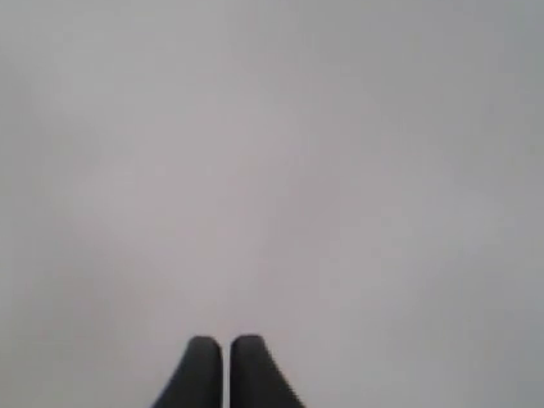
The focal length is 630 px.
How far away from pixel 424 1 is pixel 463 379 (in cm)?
34.8

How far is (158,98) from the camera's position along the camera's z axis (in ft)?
1.933

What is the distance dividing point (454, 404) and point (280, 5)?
1.339 feet

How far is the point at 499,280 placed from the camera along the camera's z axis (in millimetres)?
591

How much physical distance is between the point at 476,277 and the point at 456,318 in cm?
4.4

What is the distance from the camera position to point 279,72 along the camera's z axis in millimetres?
565

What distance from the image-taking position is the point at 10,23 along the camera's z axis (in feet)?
1.955

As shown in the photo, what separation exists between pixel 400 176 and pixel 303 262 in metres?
0.122

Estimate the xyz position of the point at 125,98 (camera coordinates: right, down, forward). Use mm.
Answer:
(-140, -101, 597)

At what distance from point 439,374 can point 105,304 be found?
1.103 feet

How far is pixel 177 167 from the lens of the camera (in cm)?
60.5

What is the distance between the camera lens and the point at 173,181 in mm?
609

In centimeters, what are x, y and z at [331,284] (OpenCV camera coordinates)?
(5.7, 7.7, 61.0)

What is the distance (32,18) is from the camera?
1.944 feet

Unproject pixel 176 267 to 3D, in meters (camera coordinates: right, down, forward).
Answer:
(-0.096, 0.064, 0.626)

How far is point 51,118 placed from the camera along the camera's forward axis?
24.01 inches

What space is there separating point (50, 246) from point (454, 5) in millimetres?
439

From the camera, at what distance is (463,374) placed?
2.017ft
